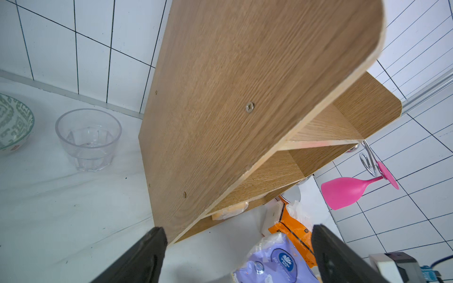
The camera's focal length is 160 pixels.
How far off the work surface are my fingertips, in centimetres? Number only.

27.8

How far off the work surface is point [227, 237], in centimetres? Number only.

0.0

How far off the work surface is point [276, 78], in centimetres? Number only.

34.1

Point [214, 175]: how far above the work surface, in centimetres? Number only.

23.9

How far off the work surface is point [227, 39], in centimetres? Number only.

32.9

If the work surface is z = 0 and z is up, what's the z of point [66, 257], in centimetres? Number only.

0.0

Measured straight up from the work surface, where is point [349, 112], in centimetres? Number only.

33.5

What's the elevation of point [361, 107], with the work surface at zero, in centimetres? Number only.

35.6

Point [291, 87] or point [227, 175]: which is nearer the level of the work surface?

point [227, 175]

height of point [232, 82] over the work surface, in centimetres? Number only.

31.1

